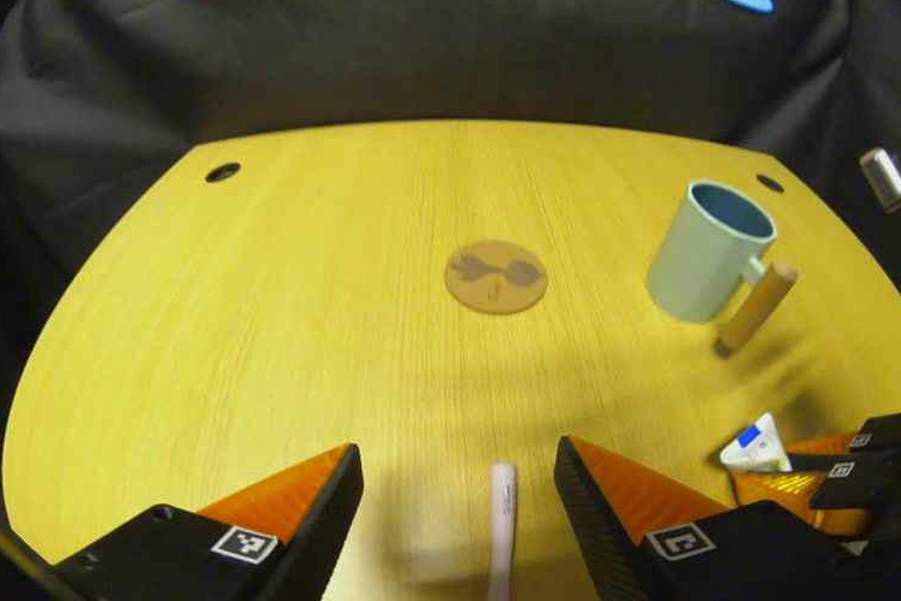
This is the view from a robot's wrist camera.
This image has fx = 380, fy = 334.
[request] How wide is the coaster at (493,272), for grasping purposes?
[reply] 3.1 in
